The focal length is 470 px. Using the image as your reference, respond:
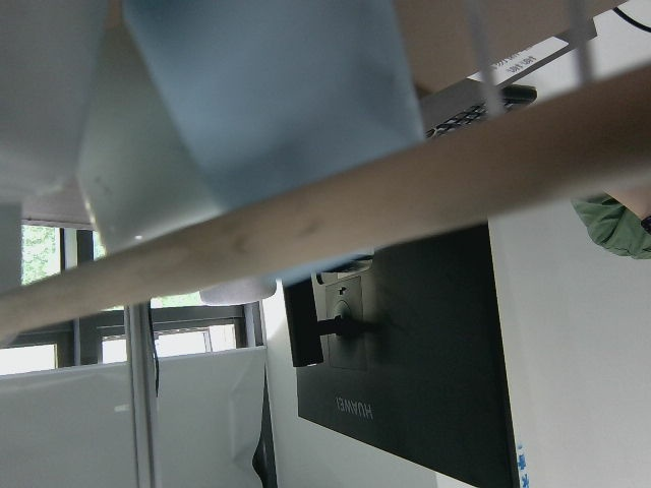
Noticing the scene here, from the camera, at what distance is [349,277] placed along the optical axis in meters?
0.64

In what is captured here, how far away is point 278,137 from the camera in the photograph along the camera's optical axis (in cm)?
14.0

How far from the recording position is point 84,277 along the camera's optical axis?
11.1 centimetres

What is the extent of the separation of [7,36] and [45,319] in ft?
0.24

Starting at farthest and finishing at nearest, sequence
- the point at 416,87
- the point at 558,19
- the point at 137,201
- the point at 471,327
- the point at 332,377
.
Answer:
1. the point at 332,377
2. the point at 471,327
3. the point at 416,87
4. the point at 558,19
5. the point at 137,201

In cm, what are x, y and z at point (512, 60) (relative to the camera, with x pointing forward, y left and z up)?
(43.9, -17.3, 17.0)

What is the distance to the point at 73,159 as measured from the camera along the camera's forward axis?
0.12 metres

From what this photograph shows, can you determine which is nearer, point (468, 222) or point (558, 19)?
point (468, 222)

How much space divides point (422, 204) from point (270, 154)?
8.5cm

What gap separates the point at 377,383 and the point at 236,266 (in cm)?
51.9

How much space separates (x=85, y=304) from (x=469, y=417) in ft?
1.28

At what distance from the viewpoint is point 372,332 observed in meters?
0.58

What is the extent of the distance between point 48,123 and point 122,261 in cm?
4.2

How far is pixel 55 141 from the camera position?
0.386 feet

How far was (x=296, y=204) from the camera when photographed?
0.244 feet

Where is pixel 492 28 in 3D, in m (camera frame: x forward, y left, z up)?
(0.324, -0.114, 0.147)

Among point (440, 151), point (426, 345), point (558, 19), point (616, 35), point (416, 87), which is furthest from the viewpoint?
point (616, 35)

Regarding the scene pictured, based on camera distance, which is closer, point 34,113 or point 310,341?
point 34,113

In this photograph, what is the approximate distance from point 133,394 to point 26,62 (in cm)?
66.7

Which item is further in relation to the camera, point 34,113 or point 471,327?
point 471,327

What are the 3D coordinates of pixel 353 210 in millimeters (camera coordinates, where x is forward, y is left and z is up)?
(68, -4, 5)

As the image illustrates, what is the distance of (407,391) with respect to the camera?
0.52 meters

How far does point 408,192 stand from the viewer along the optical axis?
0.06 meters
